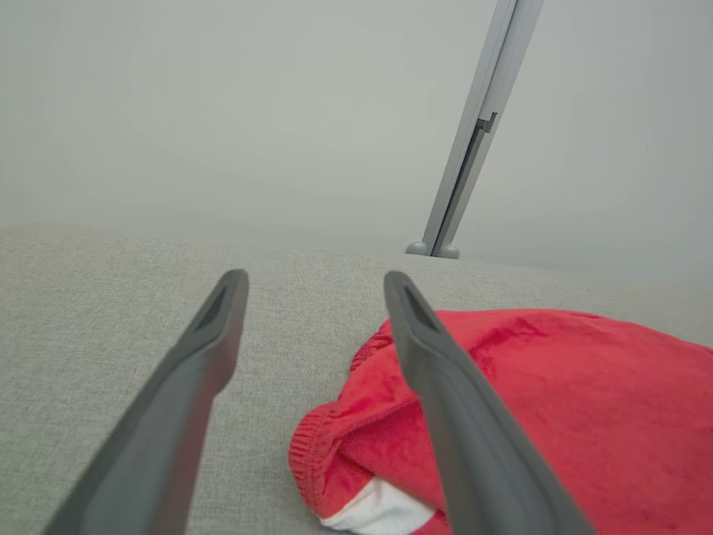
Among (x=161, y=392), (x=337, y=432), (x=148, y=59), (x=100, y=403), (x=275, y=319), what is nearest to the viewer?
(x=161, y=392)

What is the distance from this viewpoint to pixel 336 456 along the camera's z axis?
0.186 metres

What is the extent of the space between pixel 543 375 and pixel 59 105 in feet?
2.492

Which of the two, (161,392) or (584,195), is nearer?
(161,392)

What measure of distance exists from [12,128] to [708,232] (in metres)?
1.371

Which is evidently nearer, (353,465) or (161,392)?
(161,392)

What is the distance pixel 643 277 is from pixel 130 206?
1094mm

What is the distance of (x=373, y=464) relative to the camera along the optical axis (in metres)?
0.182

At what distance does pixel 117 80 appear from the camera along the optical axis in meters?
0.536

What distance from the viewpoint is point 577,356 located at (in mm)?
224

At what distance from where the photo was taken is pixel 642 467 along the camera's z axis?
18.7 centimetres

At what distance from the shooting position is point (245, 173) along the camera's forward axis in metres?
0.637

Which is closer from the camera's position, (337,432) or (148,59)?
(337,432)

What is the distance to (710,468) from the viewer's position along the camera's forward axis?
7.49 inches

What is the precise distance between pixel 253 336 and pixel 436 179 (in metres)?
0.517

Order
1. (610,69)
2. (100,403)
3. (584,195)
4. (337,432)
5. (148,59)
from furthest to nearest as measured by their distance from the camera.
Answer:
(584,195)
(610,69)
(148,59)
(100,403)
(337,432)

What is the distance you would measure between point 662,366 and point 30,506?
13.35 inches

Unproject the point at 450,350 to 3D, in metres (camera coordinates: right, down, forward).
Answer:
(0.019, 0.017, 0.078)

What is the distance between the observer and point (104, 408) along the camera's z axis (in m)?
0.198

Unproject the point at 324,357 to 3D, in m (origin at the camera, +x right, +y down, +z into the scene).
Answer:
(-0.023, 0.065, 0.261)

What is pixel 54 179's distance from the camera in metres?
0.607

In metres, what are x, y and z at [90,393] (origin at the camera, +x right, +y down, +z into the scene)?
(-0.159, 0.076, 0.204)

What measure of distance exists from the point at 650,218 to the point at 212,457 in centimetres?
91.0
